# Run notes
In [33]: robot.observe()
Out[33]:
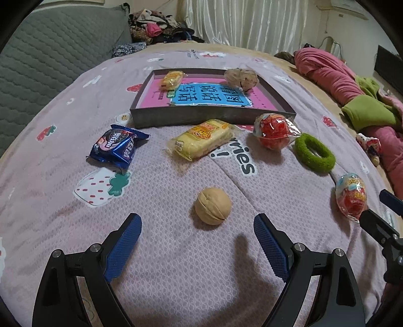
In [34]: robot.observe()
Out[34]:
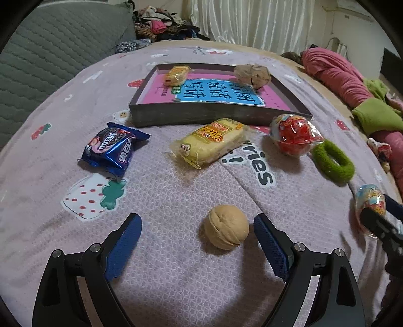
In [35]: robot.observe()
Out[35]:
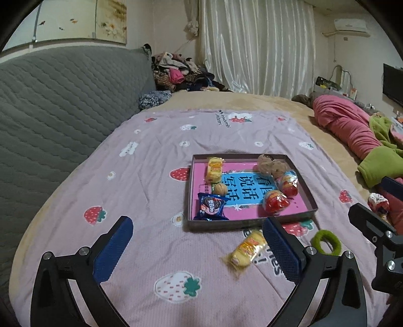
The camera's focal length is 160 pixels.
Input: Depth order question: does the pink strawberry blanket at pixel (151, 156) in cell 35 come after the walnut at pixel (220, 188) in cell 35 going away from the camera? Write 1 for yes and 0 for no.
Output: 1
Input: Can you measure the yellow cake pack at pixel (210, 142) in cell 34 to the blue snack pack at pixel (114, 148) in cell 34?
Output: The straight-line distance between the yellow cake pack at pixel (210, 142) in cell 34 and the blue snack pack at pixel (114, 148) in cell 34 is 9.9cm.
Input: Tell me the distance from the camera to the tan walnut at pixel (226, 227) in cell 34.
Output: From where the picture was taken, the tan walnut at pixel (226, 227) in cell 34 is about 10.0cm away.
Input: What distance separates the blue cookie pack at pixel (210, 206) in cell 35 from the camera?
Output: The depth of the blue cookie pack at pixel (210, 206) in cell 35 is 31.8cm.
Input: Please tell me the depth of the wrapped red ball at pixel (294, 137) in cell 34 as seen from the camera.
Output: The image puts the wrapped red ball at pixel (294, 137) in cell 34 at a depth of 14.0cm.
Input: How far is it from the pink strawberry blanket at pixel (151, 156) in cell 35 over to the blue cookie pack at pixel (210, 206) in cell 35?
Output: Going straight from the pink strawberry blanket at pixel (151, 156) in cell 35 to the blue cookie pack at pixel (210, 206) in cell 35 covers 28.9cm.
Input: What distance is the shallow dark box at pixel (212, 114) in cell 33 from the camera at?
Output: The distance between the lens and the shallow dark box at pixel (212, 114) in cell 33 is 24.0cm.
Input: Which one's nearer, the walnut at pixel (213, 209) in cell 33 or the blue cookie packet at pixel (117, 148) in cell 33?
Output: Of the blue cookie packet at pixel (117, 148) in cell 33 and the walnut at pixel (213, 209) in cell 33, the one nearer the lens is the walnut.
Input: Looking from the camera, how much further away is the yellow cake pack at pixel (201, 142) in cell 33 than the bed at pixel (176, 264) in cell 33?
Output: Compared with the bed at pixel (176, 264) in cell 33, the yellow cake pack at pixel (201, 142) in cell 33 is farther from the lens by 7.0cm.
